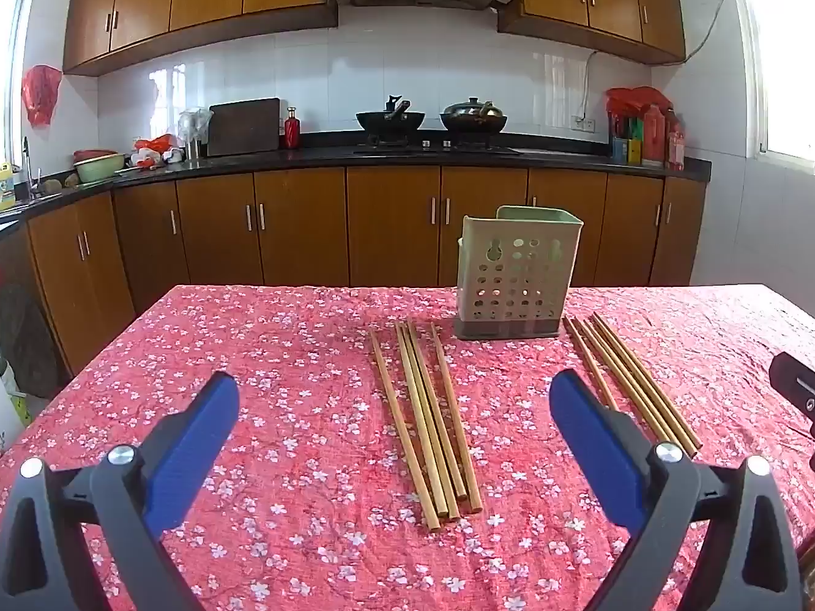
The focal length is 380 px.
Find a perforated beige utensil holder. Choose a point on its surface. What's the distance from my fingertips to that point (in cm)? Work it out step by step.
Where the fingertips would meet: at (395, 370), depth ≈ 13.1 cm
Perforated beige utensil holder: at (517, 257), depth ≈ 38.4 cm
Ahead = object depth - fingertip depth = 38.4 - 13.1 = 25.3 cm
Right of the fingertips ≈ 12.9 cm
Down from the fingertips ≈ -5.0 cm
Straight-line distance = √(ahead² + right² + down²) = √(25.3² + 12.9² + (-5.0)²) = 28.8 cm
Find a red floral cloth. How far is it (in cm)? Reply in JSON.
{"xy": [306, 550], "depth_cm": 17.9}
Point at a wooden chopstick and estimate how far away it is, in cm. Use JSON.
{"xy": [422, 492], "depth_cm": 22.3}
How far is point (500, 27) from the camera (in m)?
1.696
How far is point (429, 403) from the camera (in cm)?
31.7
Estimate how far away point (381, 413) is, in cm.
30.7
